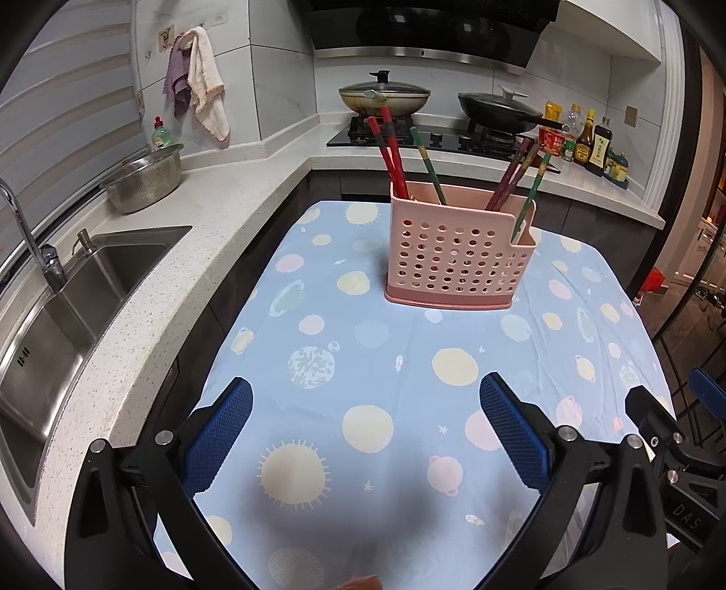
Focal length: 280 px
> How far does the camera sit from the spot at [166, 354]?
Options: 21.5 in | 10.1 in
10.1 in
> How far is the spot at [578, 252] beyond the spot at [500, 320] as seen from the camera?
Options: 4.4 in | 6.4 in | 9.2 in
4.4 in
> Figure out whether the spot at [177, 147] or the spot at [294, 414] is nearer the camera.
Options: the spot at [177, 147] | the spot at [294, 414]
the spot at [294, 414]
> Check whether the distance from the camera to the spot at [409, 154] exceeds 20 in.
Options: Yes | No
Yes
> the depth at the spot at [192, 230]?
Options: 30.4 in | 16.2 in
16.2 in
